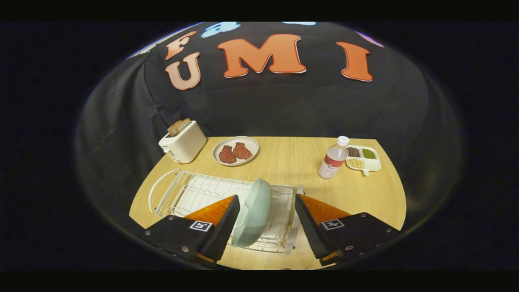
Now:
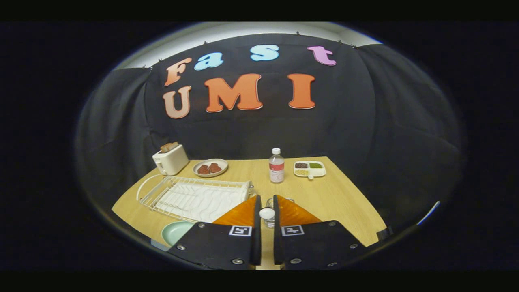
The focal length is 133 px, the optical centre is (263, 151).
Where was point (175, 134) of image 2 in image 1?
[187, 106]
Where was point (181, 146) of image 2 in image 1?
[194, 122]
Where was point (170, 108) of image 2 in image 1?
[177, 79]
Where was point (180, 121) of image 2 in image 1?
[191, 91]
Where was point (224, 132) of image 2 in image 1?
[251, 97]
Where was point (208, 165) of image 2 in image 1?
[232, 146]
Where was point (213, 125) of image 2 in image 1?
[235, 89]
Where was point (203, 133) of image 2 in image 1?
[222, 100]
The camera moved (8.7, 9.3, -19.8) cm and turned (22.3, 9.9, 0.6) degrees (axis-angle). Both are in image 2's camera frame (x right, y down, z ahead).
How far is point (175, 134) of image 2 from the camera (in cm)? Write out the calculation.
Same point in image 1: (187, 106)
Lens distortion: too large to triangulate
Depth by eye ≈ 89.6 cm
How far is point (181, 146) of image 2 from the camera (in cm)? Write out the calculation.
Same point in image 1: (194, 122)
Lens distortion: too large to triangulate
Depth by eye ≈ 71.7 cm
